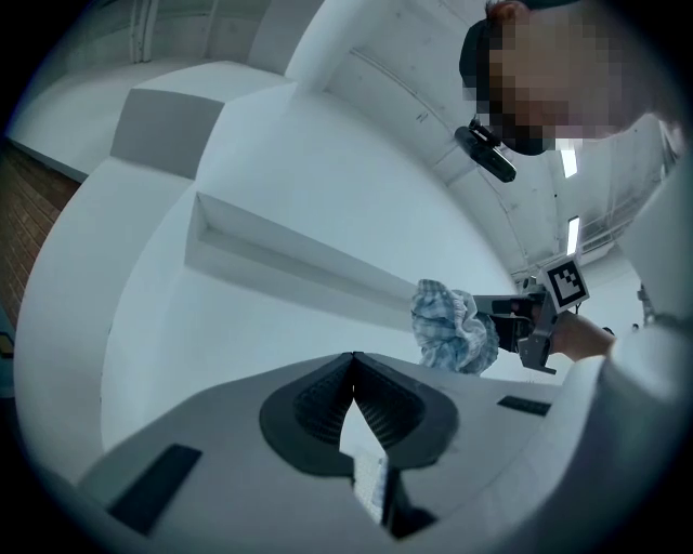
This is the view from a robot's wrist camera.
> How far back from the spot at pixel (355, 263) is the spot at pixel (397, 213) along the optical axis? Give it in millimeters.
Estimated 201 millimeters.
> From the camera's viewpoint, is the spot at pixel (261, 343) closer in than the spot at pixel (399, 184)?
Yes.
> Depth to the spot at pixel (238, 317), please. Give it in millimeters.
Somewhere near 403 millimeters.
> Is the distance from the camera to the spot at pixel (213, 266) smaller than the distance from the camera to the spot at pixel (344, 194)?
Yes.
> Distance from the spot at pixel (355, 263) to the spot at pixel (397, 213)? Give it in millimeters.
About 382 millimeters, straight-line.
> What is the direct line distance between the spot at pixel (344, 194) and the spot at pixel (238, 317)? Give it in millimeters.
Approximately 533 millimeters.
